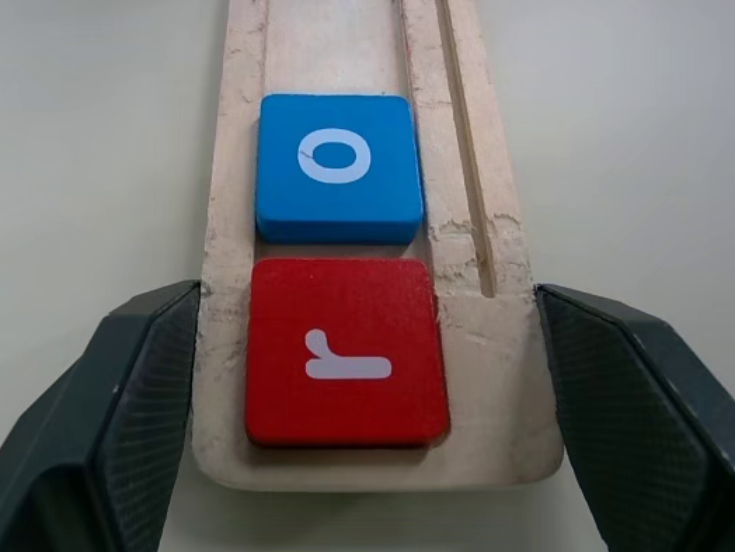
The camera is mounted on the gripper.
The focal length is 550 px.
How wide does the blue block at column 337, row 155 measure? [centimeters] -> About 3.1 centimeters.
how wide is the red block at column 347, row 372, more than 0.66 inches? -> Yes.
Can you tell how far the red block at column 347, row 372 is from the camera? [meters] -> About 0.088 meters.
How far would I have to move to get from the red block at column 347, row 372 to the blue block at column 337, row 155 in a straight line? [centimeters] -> About 4.2 centimeters.
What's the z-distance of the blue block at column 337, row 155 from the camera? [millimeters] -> About 105 millimeters.
